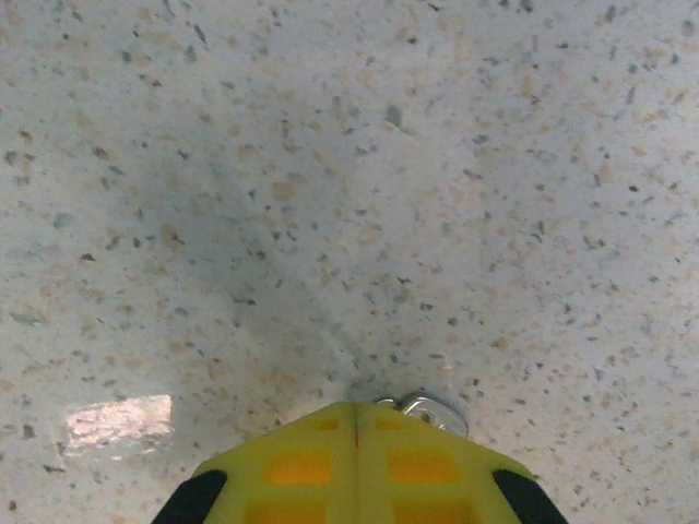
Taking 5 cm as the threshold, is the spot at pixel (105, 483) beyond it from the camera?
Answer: Yes
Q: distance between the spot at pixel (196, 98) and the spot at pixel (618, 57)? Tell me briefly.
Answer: Roughly 8.8 cm.
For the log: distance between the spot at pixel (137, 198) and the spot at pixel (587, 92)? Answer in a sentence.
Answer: It comes to 9.6 cm.
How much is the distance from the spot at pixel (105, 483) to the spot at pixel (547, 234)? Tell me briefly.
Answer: About 11.4 cm, straight-line.
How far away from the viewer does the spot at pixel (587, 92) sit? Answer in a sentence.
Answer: The camera is 9.1 cm from the spot at pixel (587, 92).
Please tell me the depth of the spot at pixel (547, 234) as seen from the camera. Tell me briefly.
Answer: Somewhere near 9.7 cm.
